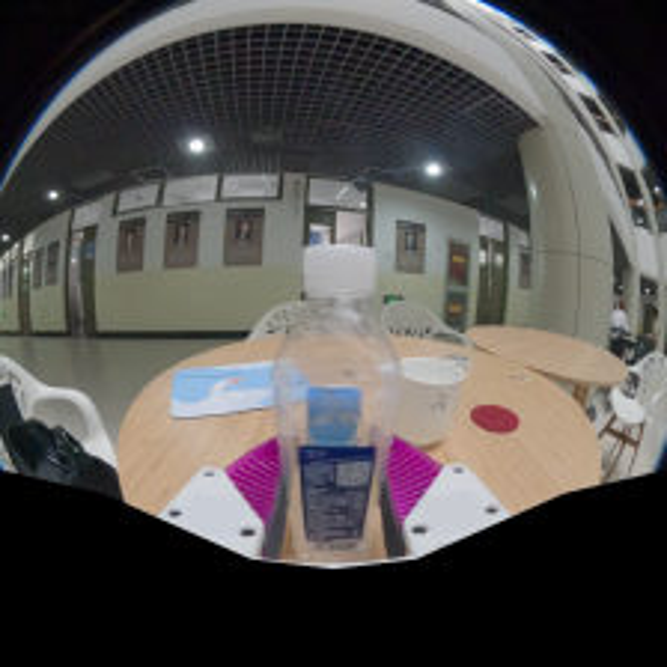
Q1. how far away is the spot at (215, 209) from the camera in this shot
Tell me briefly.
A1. Approximately 12.6 ft.

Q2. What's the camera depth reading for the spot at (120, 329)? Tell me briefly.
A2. Around 12.2 ft.

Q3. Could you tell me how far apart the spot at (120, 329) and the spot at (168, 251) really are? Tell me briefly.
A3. It's about 5.9 ft.

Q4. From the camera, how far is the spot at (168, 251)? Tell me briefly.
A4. 12.3 ft.

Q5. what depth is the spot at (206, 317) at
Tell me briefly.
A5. 13.9 ft or so.

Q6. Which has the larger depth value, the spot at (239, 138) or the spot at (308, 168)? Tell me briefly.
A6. The spot at (308, 168) is farther.

